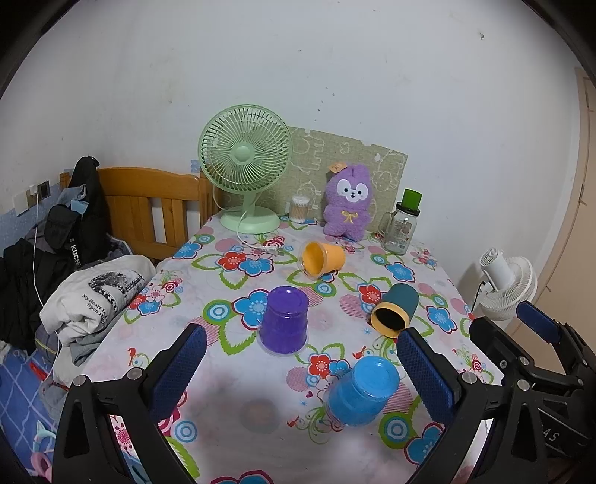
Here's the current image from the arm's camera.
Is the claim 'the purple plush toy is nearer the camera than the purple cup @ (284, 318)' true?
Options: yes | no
no
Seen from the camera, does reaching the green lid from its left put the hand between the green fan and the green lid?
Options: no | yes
yes
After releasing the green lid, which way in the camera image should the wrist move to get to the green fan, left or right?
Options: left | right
left
